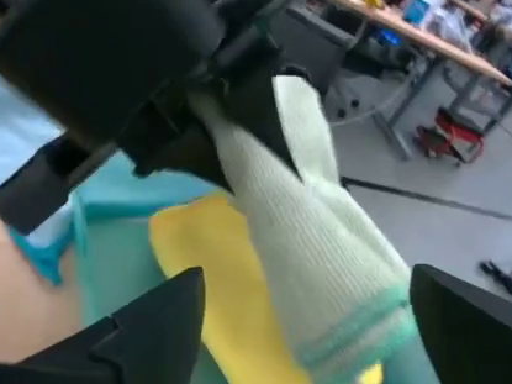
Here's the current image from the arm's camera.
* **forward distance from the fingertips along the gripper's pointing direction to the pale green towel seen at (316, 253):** 2.9 centimeters
